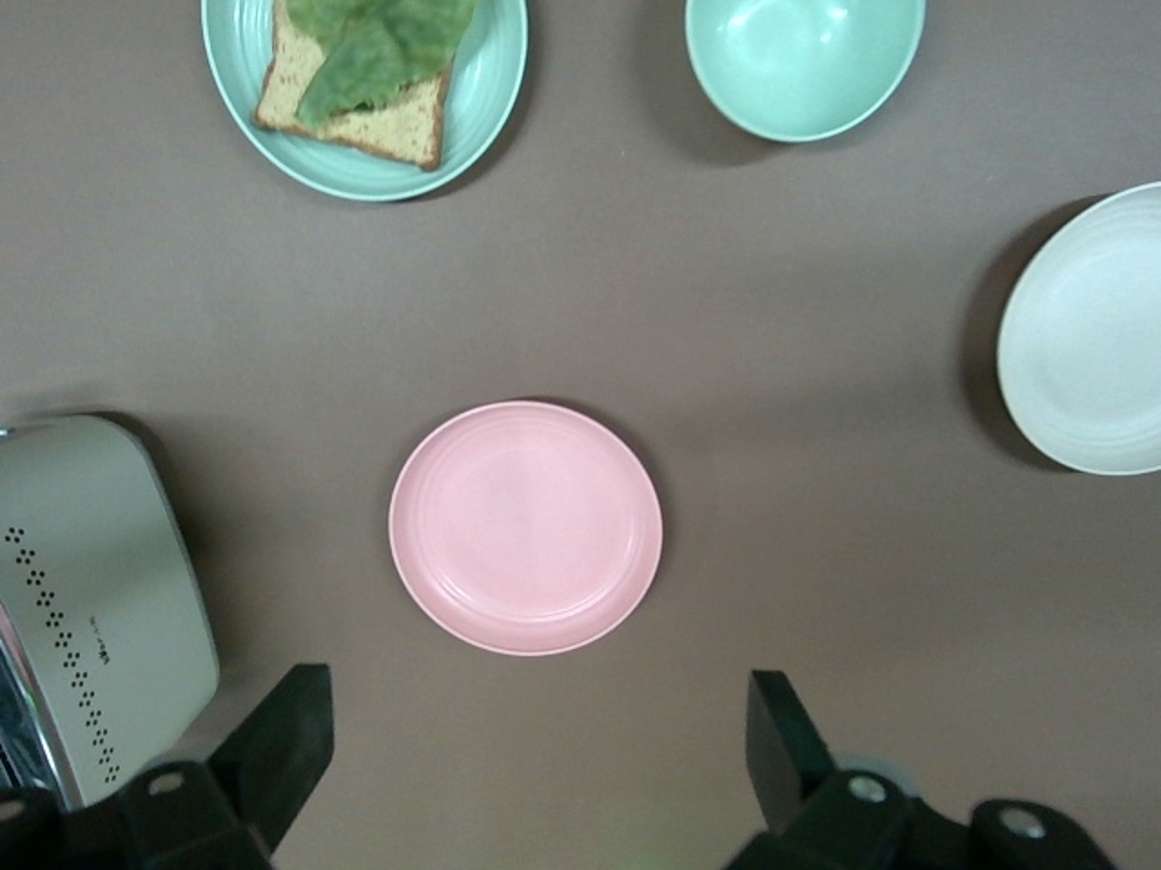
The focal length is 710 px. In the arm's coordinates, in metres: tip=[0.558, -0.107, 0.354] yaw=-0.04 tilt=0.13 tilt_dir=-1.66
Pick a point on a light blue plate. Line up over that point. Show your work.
Light blue plate: at (795, 71)
Going straight down, the gripper lands at: (574, 424)
Offset right in the image: about 0.145 m
Offset up in the image: about 0.228 m
Image right, in the arm's axes = (cos(yaw), sin(yaw)) = (cos(-0.04), sin(-0.04)) = (0.999, -0.040)
Image up, in the arm's axes = (-sin(yaw), cos(yaw)) = (0.040, 0.999)
Move = offset right * image right + offset up * image up = 0.145 * (0.999, -0.040) + 0.228 * (0.040, 0.999) = (0.154, 0.222) m
Target = tip + move = (0.558, -0.107) + (0.154, 0.222) = (0.712, 0.115) m
Length of the move = sqrt(0.154^2 + 0.222^2) = 0.270 m
Lined up to begin with (within 0.02 m)? 0.270 >= 0.02, so no
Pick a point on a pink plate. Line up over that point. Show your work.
Pink plate: at (526, 512)
Going straight down, the gripper lands at: (574, 424)
Offset right in the image: about -0.037 m
Offset up in the image: about -0.068 m
Image right, in the arm's axes = (cos(yaw), sin(yaw)) = (cos(-0.04), sin(-0.04)) = (0.999, -0.040)
Image up, in the arm's axes = (-sin(yaw), cos(yaw)) = (0.040, 0.999)
Move = offset right * image right + offset up * image up = -0.037 * (0.999, -0.040) + (-0.068) * (0.040, 0.999) = (-0.040, -0.066) m
Target = tip + move = (0.558, -0.107) + (-0.040, -0.066) = (0.518, -0.173) m
Length of the move = sqrt((-0.040)^2 + (-0.066)^2) = 0.077 m
Lined up to begin with (within 0.02 m)? 0.077 >= 0.02, so no
